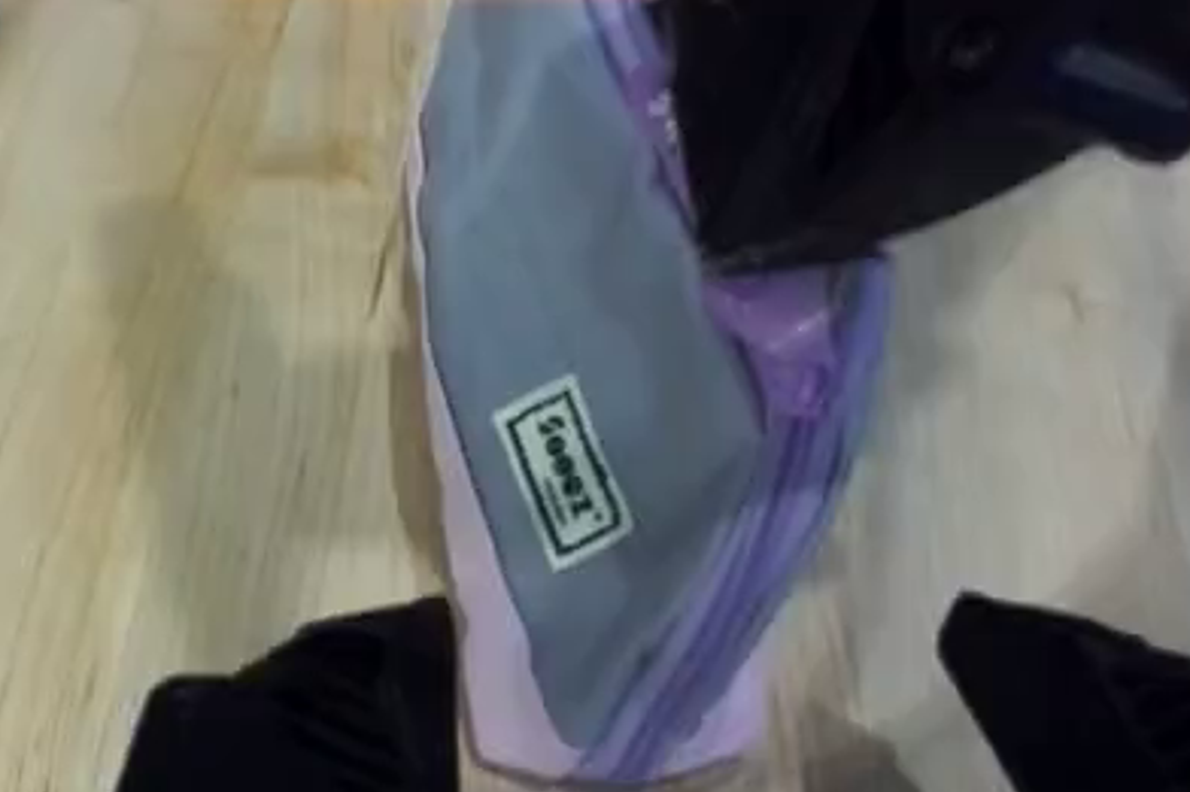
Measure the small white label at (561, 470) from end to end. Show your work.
Real span: about 4.0 cm
Edge pixels: (531, 393), (595, 554)
Span in the image = sqrt((595 - 531)^2 + (554 - 393)^2) = 173 px
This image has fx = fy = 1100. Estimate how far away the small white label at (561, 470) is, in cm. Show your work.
Depth = focal length * real span / span in the image = 1100 * 4.0 / 173 = 25.4 cm
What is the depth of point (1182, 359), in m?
0.33
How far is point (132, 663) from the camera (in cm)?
26.9
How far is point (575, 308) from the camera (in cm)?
23.9
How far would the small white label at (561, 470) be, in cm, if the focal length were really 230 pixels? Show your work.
Depth = focal length * real span / span in the image = 230 * 4.0 / 173 = 5.3 cm
